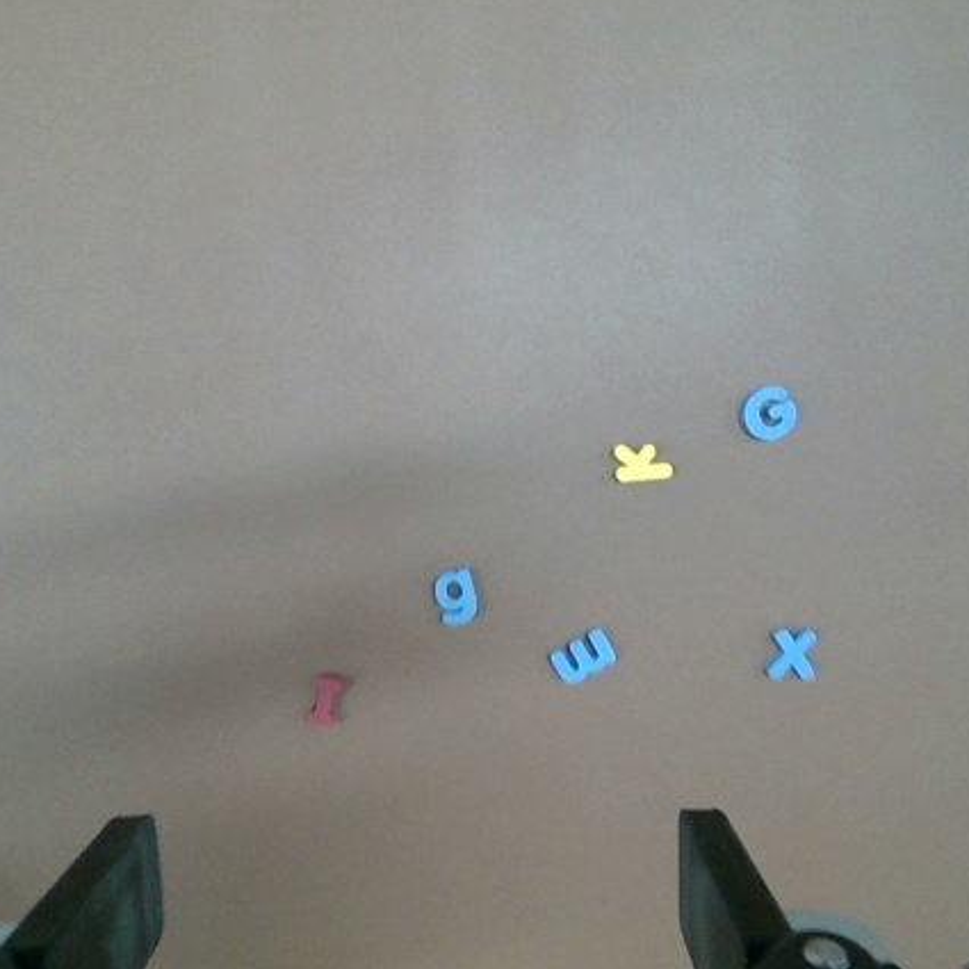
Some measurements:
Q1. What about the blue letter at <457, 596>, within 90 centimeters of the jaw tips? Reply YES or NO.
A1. YES

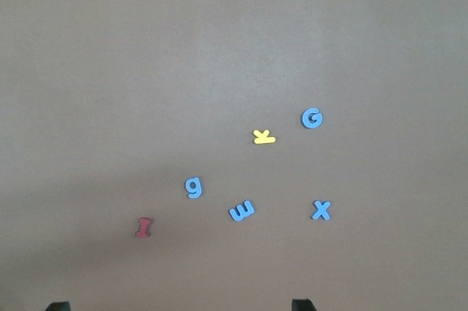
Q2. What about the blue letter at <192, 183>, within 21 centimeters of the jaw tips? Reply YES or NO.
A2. NO

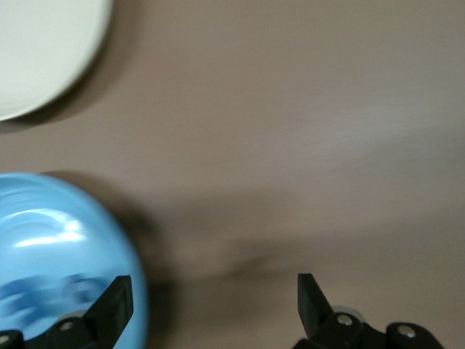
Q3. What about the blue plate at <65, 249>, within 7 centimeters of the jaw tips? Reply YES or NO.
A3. NO

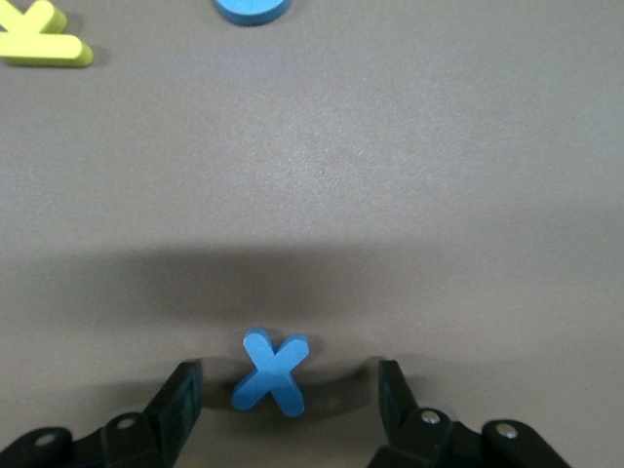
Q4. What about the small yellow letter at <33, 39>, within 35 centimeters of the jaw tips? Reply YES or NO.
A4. YES

